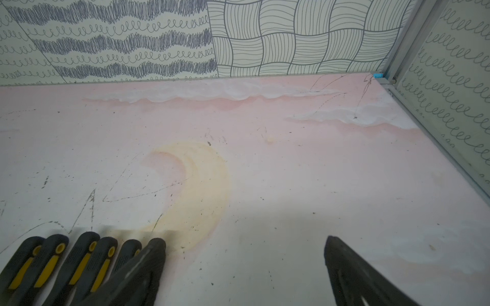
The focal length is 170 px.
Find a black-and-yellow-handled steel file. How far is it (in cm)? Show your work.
Pixel: (72, 268)
Edges: (61, 265), (80, 275)
Apparent size = sqrt((80 - 61)^2 + (275 - 265)^2) = 21 px
Real size ≈ 1.9 cm
Depth = focal length * real size / apparent size = 170 * 1.9 / 21 = 15.4 cm
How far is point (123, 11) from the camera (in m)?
0.342
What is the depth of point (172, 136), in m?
0.277
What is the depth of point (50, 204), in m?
0.211
